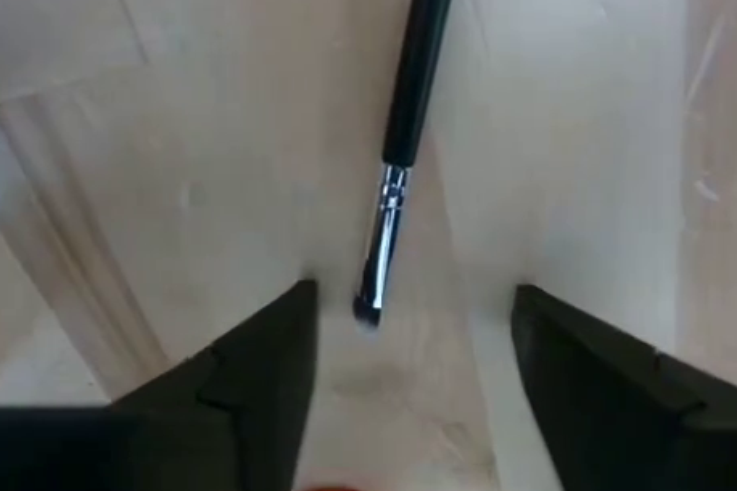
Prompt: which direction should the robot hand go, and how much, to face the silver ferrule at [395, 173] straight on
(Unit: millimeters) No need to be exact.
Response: Shift 6 mm left and 30 mm up.

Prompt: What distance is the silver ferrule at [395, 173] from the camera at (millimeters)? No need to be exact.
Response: 92 mm.

